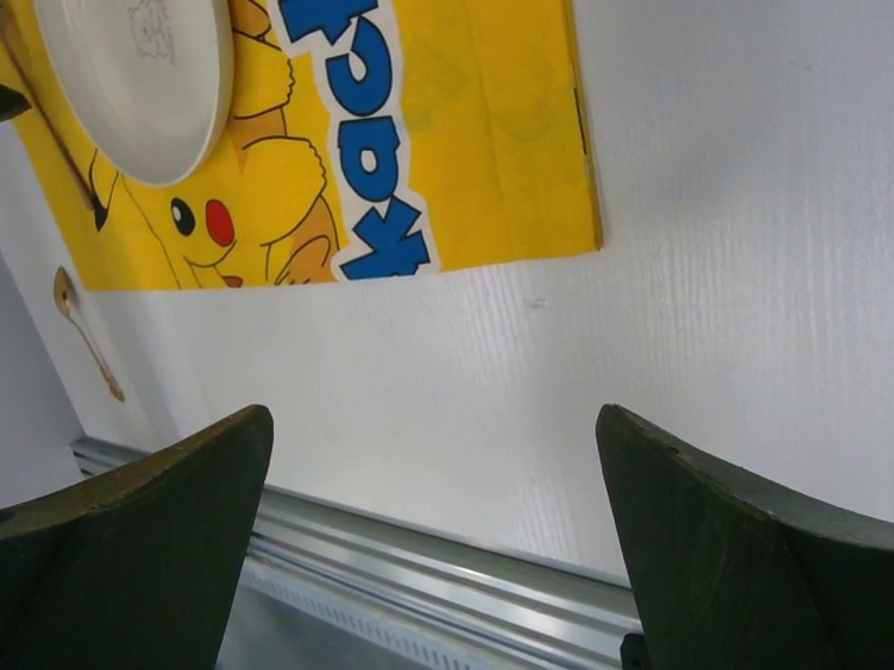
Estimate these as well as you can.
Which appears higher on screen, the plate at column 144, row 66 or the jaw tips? The plate at column 144, row 66
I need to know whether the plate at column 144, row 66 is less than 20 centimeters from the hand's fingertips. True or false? False
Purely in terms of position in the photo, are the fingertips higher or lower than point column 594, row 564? Higher
